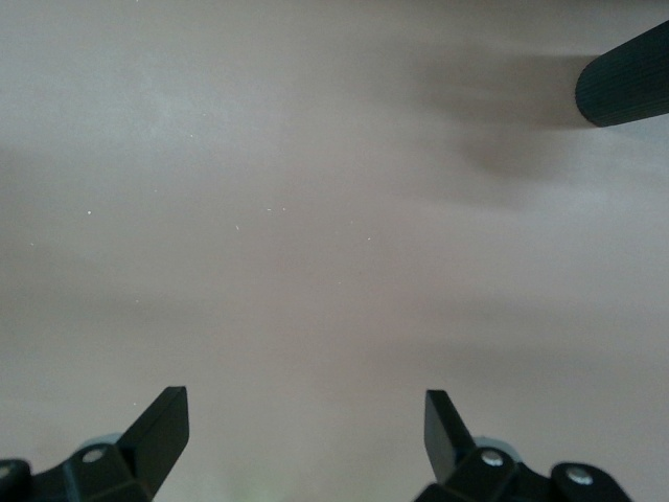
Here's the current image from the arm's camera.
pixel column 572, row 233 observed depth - 59cm
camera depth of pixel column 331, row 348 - 62cm
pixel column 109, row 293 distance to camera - 61cm
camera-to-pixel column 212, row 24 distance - 55cm
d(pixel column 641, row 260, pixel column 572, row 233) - 11cm
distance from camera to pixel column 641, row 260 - 59cm
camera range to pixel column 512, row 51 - 55cm
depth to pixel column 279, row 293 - 61cm
